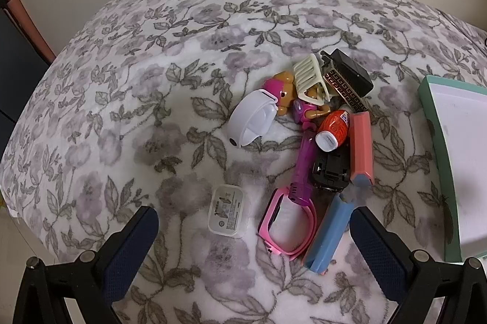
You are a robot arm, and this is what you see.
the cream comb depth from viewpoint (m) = 0.216
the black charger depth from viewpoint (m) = 0.215
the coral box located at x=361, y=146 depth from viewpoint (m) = 0.186
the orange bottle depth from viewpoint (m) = 0.193
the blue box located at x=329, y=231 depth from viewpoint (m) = 0.160
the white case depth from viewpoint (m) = 0.174
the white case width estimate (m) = 0.027
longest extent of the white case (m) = 0.043
